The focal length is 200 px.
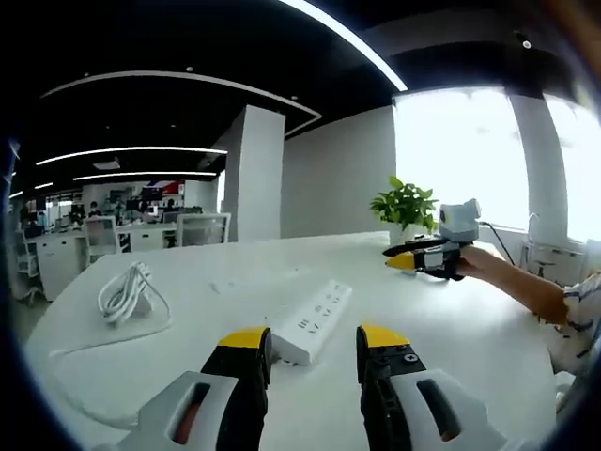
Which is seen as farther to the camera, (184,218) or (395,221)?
(184,218)

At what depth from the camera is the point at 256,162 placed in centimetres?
270.9

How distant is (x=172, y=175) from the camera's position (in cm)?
429.9

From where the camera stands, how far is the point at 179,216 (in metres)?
1.232

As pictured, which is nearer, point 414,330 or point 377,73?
point 414,330

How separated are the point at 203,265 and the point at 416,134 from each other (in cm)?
248.9

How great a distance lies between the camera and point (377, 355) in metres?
0.075

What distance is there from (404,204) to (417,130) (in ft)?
5.693

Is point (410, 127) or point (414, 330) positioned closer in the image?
point (414, 330)

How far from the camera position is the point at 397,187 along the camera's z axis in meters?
0.943

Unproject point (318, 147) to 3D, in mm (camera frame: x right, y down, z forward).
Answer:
(161, -1461, 3082)

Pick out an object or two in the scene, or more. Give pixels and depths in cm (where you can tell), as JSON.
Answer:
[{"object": "coiled cord", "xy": [126, 293]}, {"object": "strip", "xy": [314, 321], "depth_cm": 22.5}, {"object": "bench", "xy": [450, 328], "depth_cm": 22.4}]

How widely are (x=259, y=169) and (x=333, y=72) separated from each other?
5.698 ft

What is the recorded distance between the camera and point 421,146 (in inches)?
74.55

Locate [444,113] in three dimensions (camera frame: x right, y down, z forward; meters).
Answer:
(1.584, -1.431, 1.576)

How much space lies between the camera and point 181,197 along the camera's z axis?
4.284 metres

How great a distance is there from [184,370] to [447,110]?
9.036 ft

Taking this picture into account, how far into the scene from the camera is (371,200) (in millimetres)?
2472
